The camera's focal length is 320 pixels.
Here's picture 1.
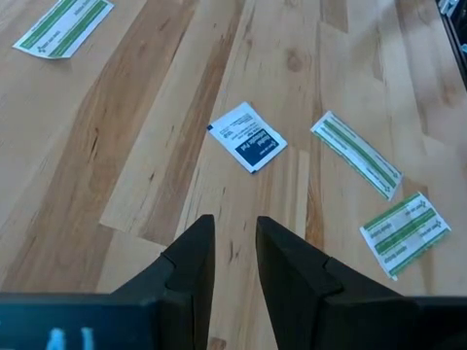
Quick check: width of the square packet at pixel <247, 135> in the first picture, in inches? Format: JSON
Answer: {"value_in": 2.0}
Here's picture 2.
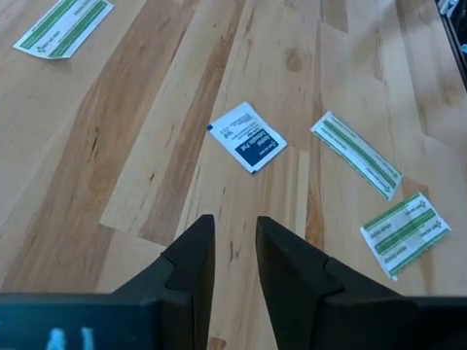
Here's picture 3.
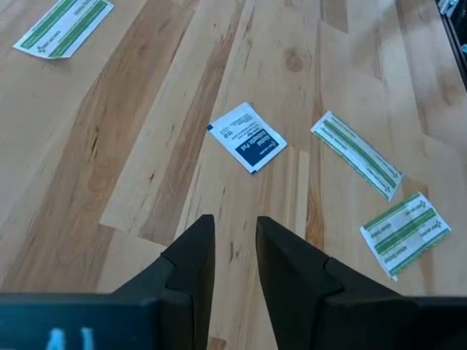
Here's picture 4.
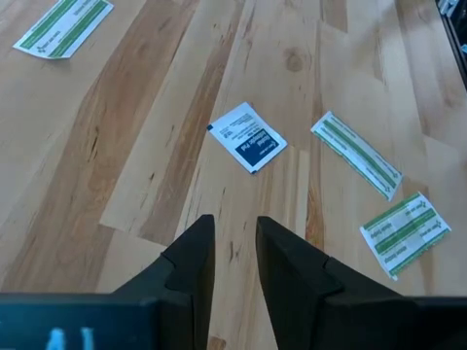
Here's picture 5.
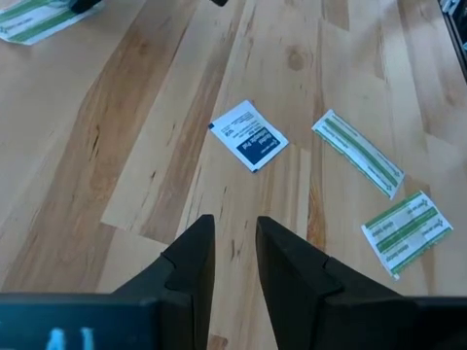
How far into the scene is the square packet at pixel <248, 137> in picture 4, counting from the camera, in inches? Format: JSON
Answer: {"value_in": 9.7}
